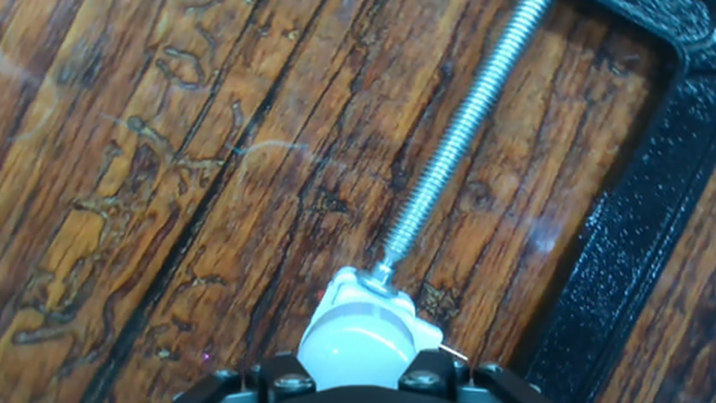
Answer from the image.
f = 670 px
The camera sees the point at 36,334 at a depth of 35.8 cm.
The point at 190,174 lies at roughly 35.2 cm from the camera.
The camera is separated from the point at 463,217 by 35.5 cm.
